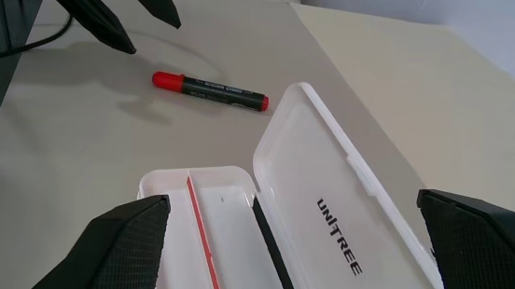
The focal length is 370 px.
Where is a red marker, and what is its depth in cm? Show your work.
Pixel: (209, 89)
Endpoints: (152, 77), (268, 104)
Apparent size = √((268 − 152)² + (104 − 77)²) = 119 px
Real size ≈ 12.0 cm
Distance from the camera = focal length × real size ÷ apparent size = 370 × 12.0 ÷ 119 = 37.3 cm
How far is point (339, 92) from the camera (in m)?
0.482
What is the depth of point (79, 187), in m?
0.264
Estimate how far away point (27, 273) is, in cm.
21.2
